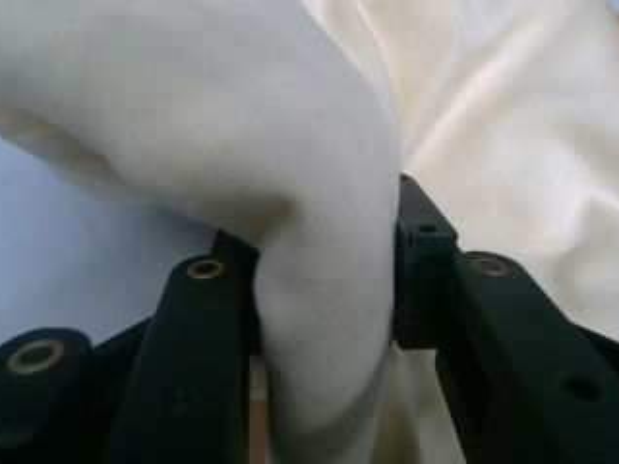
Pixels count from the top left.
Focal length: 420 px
Question: Estimate how far from the lens the cloth at pixel [310, 145] is. (Unit: cm) No need to be exact. If it isn't there, say NOT_FOUND.
Answer: 7

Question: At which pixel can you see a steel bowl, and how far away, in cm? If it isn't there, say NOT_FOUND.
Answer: NOT_FOUND

